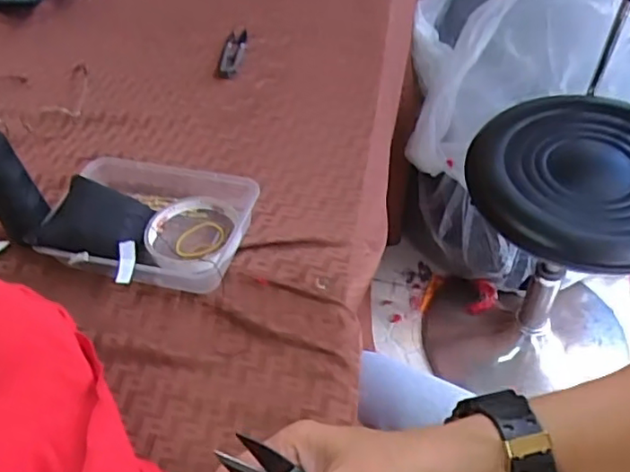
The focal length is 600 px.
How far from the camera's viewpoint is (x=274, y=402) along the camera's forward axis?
1.445 feet

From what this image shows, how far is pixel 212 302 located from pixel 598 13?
30.86 inches

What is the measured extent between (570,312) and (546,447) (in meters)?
0.954

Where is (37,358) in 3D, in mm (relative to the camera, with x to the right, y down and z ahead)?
(-174, 77, 377)

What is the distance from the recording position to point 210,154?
63.0 centimetres

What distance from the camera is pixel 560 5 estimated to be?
0.937 m

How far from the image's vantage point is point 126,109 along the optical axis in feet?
2.226

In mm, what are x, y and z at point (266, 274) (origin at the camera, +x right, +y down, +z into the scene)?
(-42, 33, 517)

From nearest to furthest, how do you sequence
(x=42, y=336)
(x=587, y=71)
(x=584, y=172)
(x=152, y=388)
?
(x=42, y=336) → (x=152, y=388) → (x=584, y=172) → (x=587, y=71)

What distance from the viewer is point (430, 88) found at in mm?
1086

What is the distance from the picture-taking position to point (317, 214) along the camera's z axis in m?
0.561

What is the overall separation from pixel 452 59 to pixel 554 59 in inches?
6.63

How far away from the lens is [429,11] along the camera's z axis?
1067mm

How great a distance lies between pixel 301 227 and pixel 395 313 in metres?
0.709

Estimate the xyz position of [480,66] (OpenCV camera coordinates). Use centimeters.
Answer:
(28.2, -28.8, 102.5)

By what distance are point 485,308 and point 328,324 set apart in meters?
0.752

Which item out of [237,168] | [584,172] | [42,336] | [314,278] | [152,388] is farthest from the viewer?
[584,172]

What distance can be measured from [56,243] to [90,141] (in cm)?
18.2

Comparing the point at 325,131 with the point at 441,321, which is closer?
the point at 325,131

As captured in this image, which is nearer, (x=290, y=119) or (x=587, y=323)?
(x=290, y=119)

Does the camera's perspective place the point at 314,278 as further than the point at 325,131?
No

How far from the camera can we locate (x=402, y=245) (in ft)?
4.288

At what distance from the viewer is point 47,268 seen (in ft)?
1.744
